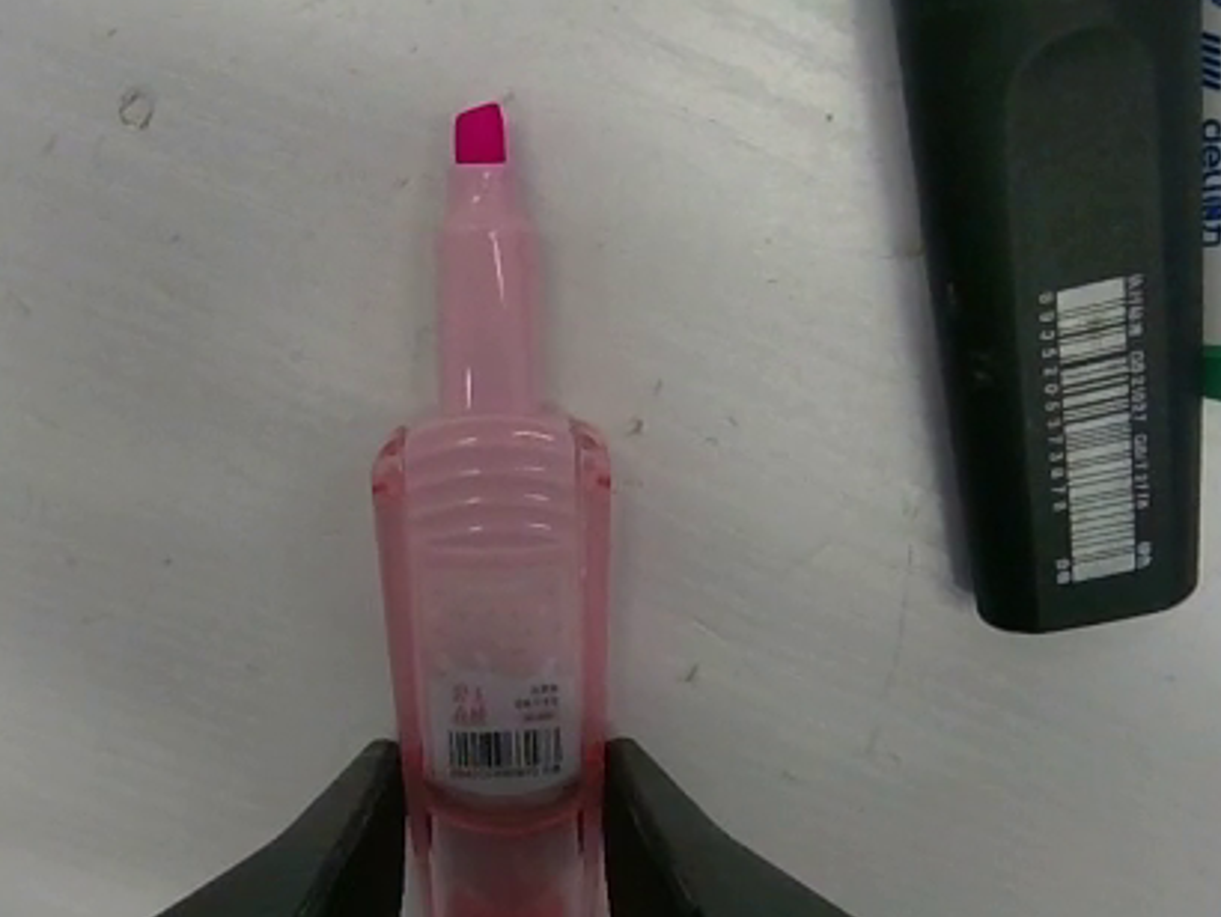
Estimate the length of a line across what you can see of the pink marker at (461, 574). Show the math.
Real size ≈ 2.6 cm
Endpoints: (382, 574), (606, 574)
Size in pixels = 606 − 382 = 224 px
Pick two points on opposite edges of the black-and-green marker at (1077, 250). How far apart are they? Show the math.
Real size ≈ 2.6 cm
Endpoints: (928, 253), (1199, 249)
Size in pixels = √((1199 − 928)² + (253 − 249)²) = 271 px
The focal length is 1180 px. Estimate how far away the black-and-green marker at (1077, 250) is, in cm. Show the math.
Distance = focal length × real size ÷ size in pixels = 1180 × 2.6 ÷ 271 = 11.3 cm
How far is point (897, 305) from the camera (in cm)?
12.9
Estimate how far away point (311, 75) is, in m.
0.12
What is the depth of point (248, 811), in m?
0.16
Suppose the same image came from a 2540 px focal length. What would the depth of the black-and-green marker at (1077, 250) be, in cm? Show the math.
Distance = focal length × real size ÷ size in pixels = 2540 × 2.6 ÷ 271 = 24.4 cm
